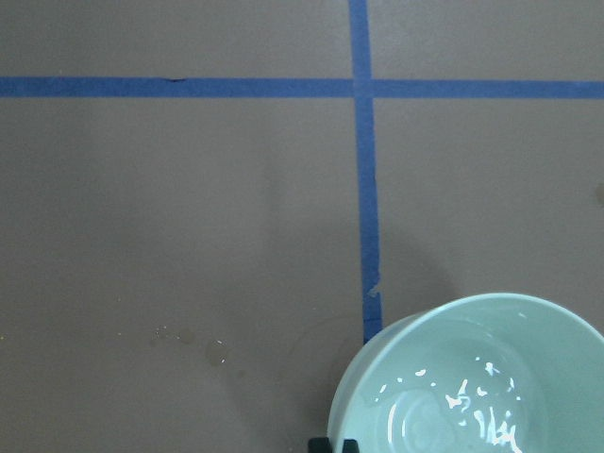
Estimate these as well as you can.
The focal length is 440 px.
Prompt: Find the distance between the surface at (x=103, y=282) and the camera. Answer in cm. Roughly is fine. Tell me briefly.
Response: 21 centimeters.

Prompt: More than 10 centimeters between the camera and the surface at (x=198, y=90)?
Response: Yes.

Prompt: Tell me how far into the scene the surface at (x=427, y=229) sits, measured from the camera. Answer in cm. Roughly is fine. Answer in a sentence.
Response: The depth is 23 centimeters.

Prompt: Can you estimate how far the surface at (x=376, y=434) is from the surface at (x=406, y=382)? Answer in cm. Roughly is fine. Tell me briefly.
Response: approx 3 centimeters

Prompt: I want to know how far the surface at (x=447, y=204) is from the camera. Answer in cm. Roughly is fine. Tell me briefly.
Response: 23 centimeters from the camera.

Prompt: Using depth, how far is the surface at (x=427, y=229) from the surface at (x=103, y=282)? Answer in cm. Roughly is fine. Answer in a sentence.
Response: That's roughly 16 centimeters.

